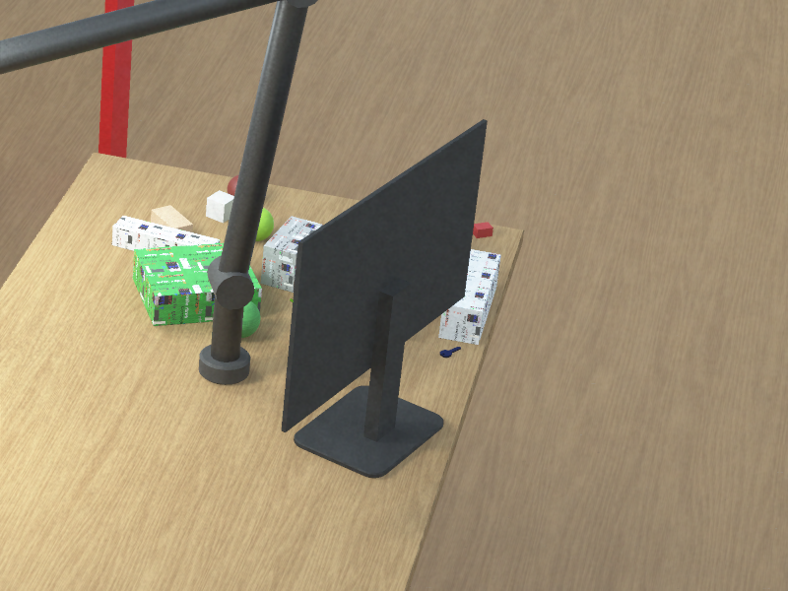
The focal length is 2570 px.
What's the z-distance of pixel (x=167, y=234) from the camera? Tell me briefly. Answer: Looks like 4.55 metres.
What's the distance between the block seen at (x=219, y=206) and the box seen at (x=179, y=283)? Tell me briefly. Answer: Estimated: 0.34 metres.
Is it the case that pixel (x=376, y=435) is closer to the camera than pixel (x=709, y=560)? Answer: Yep.
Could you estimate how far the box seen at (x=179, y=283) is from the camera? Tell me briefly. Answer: Roughly 4.37 metres from the viewpoint.
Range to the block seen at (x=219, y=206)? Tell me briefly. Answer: Roughly 4.68 metres.
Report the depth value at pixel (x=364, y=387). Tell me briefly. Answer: Depth: 4.23 metres.
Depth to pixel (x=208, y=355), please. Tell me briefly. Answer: 4.23 metres.
